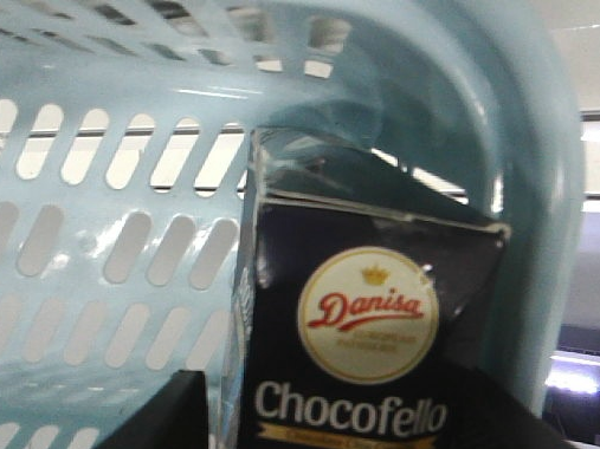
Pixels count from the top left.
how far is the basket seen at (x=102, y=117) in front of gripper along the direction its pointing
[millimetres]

119mm.

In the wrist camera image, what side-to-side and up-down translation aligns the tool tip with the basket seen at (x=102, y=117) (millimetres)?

Correction is 81mm left and 44mm up.

